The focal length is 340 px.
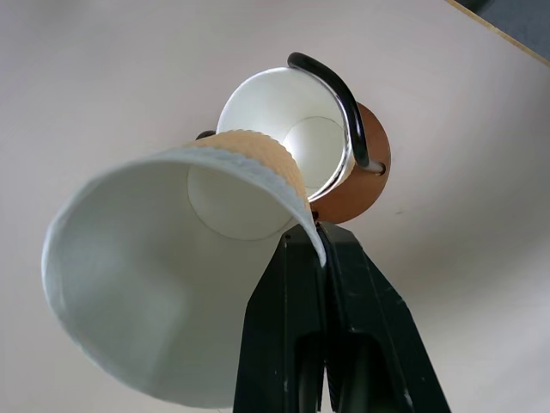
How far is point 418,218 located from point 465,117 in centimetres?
8.1

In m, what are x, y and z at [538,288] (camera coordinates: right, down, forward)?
(0.188, 0.057, 0.238)

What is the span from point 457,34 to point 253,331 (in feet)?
0.899

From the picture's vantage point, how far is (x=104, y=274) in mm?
85

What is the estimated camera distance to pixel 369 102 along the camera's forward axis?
26.7 centimetres

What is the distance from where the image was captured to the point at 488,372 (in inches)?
9.93

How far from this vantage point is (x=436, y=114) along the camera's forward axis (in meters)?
0.252

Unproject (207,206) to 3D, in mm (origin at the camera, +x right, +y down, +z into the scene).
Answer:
(-29, -1, 144)

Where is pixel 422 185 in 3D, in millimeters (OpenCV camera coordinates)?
(113, -18, 259)

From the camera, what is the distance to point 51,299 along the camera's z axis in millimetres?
72

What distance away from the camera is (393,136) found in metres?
0.263

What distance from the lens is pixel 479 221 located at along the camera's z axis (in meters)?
0.248

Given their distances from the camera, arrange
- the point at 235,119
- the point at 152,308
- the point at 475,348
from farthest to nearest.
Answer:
the point at 475,348
the point at 235,119
the point at 152,308

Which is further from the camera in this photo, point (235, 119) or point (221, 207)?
point (235, 119)

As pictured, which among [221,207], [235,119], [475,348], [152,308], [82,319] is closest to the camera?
[82,319]

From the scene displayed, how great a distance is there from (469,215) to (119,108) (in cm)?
33.5

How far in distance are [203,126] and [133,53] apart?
0.110 meters

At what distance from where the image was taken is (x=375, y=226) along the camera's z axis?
0.273 m

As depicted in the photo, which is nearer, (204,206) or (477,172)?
(204,206)

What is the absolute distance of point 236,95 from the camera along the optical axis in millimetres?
189

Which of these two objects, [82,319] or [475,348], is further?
[475,348]

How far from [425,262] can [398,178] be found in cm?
6.9
